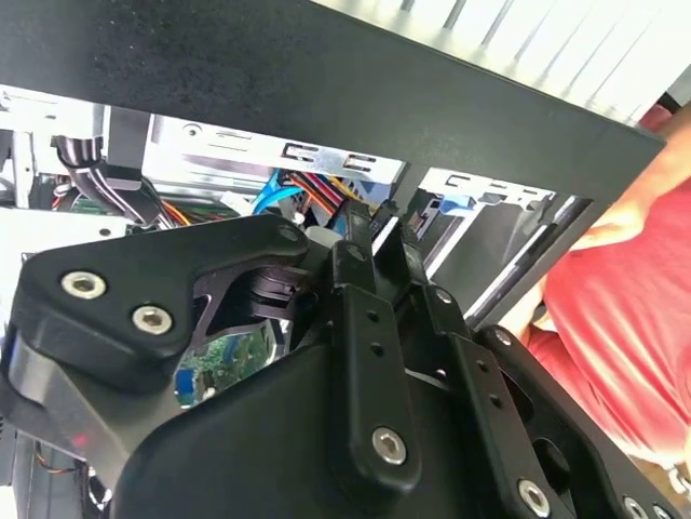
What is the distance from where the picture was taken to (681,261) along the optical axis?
23.12 inches

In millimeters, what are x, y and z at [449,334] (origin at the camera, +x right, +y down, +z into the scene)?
(27, 20, 107)

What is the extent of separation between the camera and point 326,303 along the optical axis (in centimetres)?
10.8

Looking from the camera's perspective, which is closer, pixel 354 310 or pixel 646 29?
pixel 354 310

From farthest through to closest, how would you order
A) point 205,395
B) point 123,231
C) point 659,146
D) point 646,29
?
point 205,395 > point 646,29 > point 659,146 > point 123,231

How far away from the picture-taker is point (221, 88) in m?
0.107

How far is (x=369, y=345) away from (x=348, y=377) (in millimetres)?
11

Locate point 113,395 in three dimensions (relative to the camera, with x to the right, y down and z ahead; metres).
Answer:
(-0.038, 0.023, 0.070)

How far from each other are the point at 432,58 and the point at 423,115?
1.8 cm

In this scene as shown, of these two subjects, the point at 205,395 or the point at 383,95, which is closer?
the point at 383,95

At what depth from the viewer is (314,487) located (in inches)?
2.48

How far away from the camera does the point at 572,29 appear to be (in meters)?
0.350

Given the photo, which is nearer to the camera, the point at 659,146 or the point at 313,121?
the point at 313,121

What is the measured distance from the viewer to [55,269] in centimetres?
7.2

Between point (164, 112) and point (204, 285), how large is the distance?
47 mm

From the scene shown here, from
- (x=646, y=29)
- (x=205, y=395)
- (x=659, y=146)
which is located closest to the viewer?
(x=659, y=146)

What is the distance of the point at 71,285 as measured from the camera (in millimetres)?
71

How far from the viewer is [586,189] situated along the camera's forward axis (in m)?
0.201

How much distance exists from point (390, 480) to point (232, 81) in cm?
9.5

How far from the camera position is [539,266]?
238 mm

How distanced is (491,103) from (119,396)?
0.136m

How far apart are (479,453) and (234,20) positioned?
104 millimetres

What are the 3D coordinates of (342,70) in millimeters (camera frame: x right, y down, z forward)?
(0, -50, 116)
